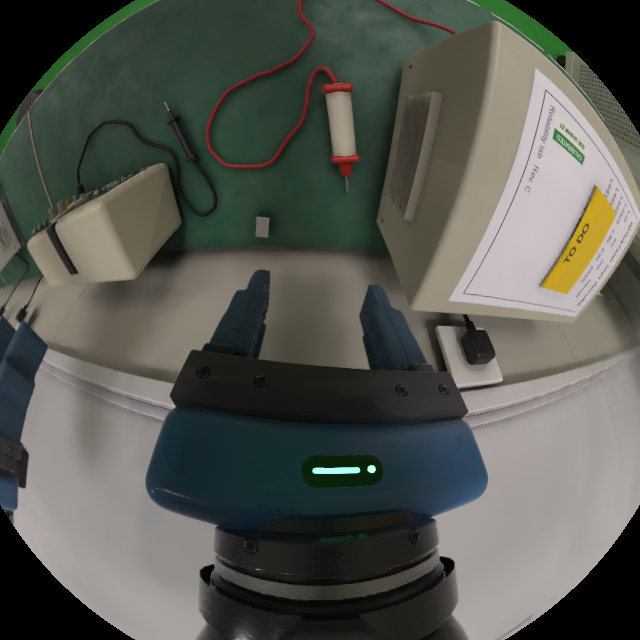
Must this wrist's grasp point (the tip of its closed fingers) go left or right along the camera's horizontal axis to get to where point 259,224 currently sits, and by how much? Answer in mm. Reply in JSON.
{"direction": "left", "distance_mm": 89}

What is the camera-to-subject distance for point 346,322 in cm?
27.9

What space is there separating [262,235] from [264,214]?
0.110 feet

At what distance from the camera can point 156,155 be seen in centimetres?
20.7

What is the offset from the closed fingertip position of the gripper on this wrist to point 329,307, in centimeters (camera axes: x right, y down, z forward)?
(1.4, 0.1, 14.1)

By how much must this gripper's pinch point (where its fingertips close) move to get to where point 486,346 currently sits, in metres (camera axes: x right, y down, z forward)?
(0.192, 0.048, 0.052)

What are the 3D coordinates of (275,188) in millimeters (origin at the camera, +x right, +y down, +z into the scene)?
(-64, -190, 279)

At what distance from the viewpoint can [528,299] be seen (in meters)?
0.170

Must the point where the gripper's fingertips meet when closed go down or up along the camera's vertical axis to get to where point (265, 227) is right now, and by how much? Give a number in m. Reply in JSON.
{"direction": "up", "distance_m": 0.122}

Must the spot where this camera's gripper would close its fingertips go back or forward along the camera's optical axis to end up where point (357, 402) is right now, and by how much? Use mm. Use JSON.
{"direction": "back", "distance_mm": 93}

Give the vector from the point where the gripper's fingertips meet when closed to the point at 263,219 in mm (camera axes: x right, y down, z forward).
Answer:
(-82, -131, 146)

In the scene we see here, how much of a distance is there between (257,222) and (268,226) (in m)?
0.018

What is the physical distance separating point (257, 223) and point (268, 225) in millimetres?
17

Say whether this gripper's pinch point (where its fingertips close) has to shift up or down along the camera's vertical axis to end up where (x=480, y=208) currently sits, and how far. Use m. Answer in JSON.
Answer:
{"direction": "up", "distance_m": 0.057}

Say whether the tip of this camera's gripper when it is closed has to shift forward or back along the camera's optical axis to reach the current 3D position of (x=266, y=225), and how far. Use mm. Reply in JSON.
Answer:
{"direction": "forward", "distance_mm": 154}

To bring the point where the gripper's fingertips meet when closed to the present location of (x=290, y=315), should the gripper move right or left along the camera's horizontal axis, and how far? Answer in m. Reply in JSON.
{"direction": "left", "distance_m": 0.036}

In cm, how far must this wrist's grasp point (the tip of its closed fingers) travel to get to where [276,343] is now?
12.1

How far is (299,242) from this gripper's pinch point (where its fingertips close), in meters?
0.232

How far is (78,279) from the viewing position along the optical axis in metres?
0.192

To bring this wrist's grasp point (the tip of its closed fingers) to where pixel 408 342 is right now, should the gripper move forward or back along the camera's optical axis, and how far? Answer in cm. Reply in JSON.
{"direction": "back", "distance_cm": 5.1}
